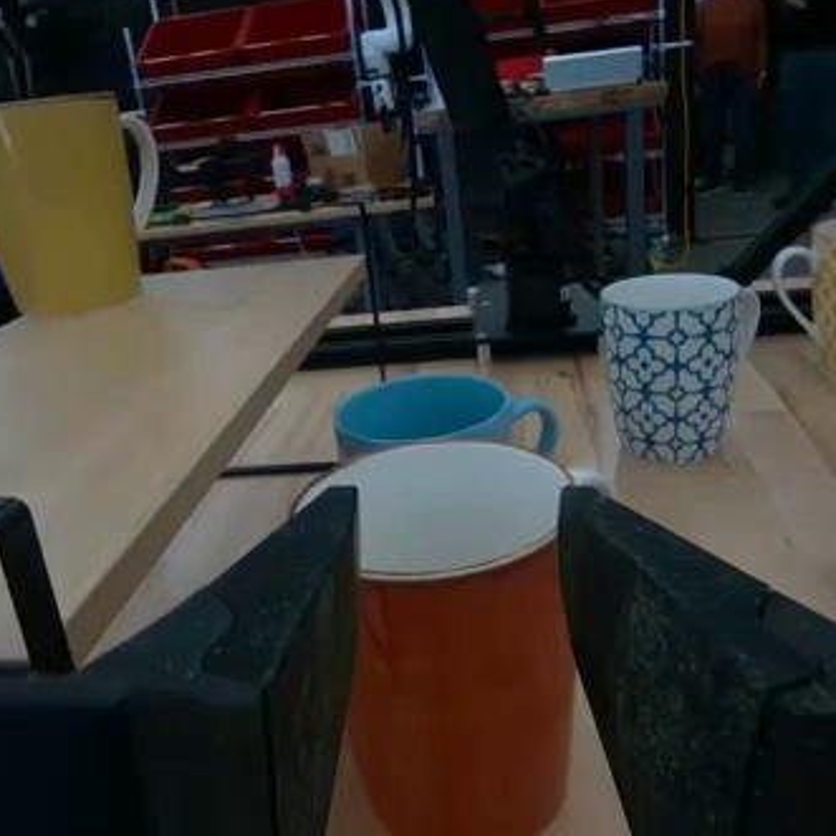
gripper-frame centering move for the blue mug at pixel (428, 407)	0.2 in to the right and 4.1 in down
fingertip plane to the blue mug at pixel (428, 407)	12.3 in
